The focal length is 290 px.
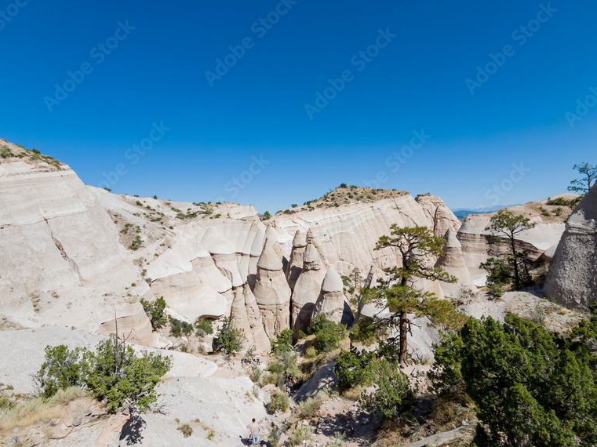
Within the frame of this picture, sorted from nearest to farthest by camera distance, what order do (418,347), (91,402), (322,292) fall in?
(91,402)
(418,347)
(322,292)

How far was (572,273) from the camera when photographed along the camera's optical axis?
13.1 m

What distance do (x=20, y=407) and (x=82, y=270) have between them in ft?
32.9

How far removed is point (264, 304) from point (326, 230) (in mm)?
14528

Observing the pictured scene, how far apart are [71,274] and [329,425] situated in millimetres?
14016

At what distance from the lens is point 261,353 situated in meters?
20.9

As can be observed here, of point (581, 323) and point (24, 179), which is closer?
point (581, 323)

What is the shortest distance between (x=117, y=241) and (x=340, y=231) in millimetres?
24911

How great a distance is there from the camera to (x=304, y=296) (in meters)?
23.9

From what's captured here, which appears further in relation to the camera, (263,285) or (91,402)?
(263,285)

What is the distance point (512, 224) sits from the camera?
1819 cm

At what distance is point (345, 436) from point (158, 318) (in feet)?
44.0

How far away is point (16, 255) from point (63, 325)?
4.01 meters

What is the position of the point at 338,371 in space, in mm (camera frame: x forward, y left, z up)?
(10714, -1498, -5574)

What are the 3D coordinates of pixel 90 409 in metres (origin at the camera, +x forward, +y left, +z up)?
(6.54, 4.81, -4.33)

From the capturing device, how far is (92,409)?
656 centimetres

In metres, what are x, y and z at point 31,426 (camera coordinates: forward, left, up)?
(5.61, 5.31, -4.05)

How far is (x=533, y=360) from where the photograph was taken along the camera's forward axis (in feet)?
16.0

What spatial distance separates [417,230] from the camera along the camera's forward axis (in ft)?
29.2

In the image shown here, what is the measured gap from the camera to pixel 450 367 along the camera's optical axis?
712 cm

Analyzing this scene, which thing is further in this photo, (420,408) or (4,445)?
(420,408)

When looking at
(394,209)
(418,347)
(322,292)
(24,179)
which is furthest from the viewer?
(394,209)

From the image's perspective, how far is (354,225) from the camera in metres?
38.3
